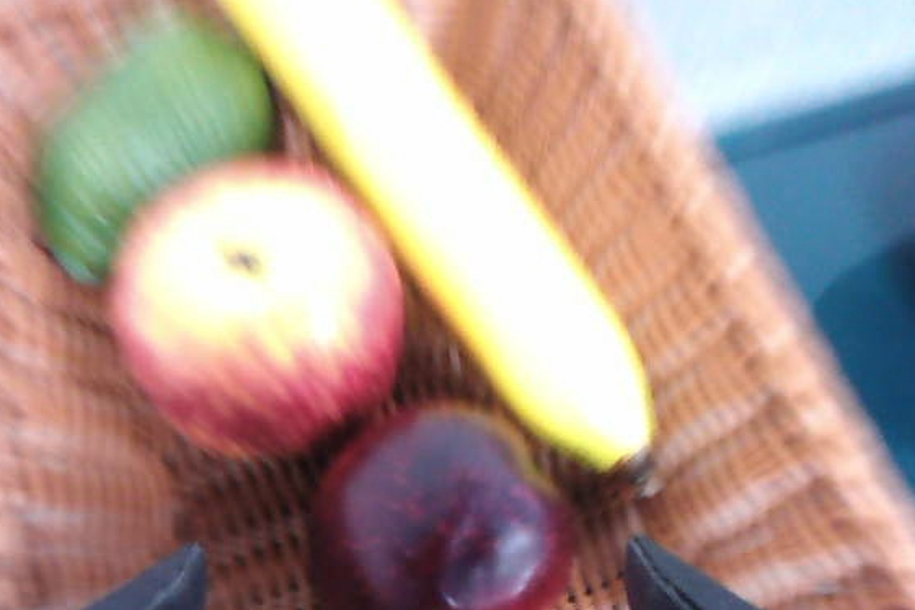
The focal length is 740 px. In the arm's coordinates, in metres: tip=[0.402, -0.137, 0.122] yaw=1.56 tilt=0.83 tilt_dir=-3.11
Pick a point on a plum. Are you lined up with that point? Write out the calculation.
Plum: pixel (439, 555)
Where the gripper would land, going straight down: (430, 596)
Gap right in the picture ≈ 0.002 m
Gap up in the picture ≈ 0.008 m
Picture right, in the arm's axes = (cos(yaw), sin(yaw)) = (cos(1.56), sin(1.56)) = (0.011, 1.000)
Picture up, in the arm's axes = (-sin(yaw), cos(yaw)) = (-1.000, 0.011)
Move = gap right × picture right + gap up × picture up = 0.002 × (0.011, 1.000) + 0.008 × (-1.000, 0.011) = (-0.008, 0.002) m
Target = tip + move = (0.402, -0.137) + (-0.008, 0.002) = (0.394, -0.135) m
Length of the move = √((-0.008)² + 0.002²) = 0.008 m
Lined up (within 0.02 m)? 0.008 < 0.02, so yes
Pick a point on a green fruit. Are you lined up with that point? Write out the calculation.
Green fruit: pixel (154, 131)
Where the gripper would land, going straight down: (430, 596)
Gap right in the picture ≈ -0.071 m
Gap up in the picture ≈ 0.121 m
Picture right, in the arm's axes = (cos(yaw), sin(yaw)) = (cos(1.56), sin(1.56)) = (0.011, 1.000)
Picture up, in the arm's axes = (-sin(yaw), cos(yaw)) = (-1.000, 0.011)
Move = gap right × picture right + gap up × picture up = -0.071 × (0.011, 1.000) + 0.121 × (-1.000, 0.011) = (-0.122, -0.070) m
Target = tip + move = (0.402, -0.137) + (-0.122, -0.070) = (0.280, -0.207) m
Length of the move = √((-0.122)² + (-0.070)²) = 0.141 m
Lined up (within 0.02 m)? 0.141 ≥ 0.02, so no
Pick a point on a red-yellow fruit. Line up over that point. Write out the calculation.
Red-yellow fruit: pixel (256, 302)
Where the gripper would land, going straight down: (430, 596)
Gap right in the picture ≈ -0.037 m
Gap up in the picture ≈ 0.061 m
Picture right, in the arm's axes = (cos(yaw), sin(yaw)) = (cos(1.56), sin(1.56)) = (0.011, 1.000)
Picture up, in the arm's axes = (-sin(yaw), cos(yaw)) = (-1.000, 0.011)
Move = gap right × picture right + gap up × picture up = -0.037 × (0.011, 1.000) + 0.061 × (-1.000, 0.011) = (-0.061, -0.036) m
Target = tip + move = (0.402, -0.137) + (-0.061, -0.036) = (0.341, -0.173) m
Length of the move = √((-0.061)² + (-0.036)²) = 0.071 m
Lined up to begin with (within 0.02 m)? 0.071 ≥ 0.02, so no
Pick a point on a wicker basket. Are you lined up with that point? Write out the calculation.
Wicker basket: pixel (733, 481)
Where the gripper would land, going straight down: (430, 596)
Gap right in the picture ≈ 0.075 m
Gap up in the picture ≈ 0.032 m
Picture right, in the arm's axes = (cos(yaw), sin(yaw)) = (cos(1.56), sin(1.56)) = (0.011, 1.000)
Picture up, in the arm's axes = (-sin(yaw), cos(yaw)) = (-1.000, 0.011)
Move = gap right × picture right + gap up × picture up = 0.075 × (0.011, 1.000) + 0.032 × (-1.000, 0.011) = (-0.031, 0.075) m
Target = tip + move = (0.402, -0.137) + (-0.031, 0.075) = (0.371, -0.062) m
Length of the move = √((-0.031)² + 0.075²) = 0.081 m
Lined up (within 0.02 m)? 0.081 ≥ 0.02, so no
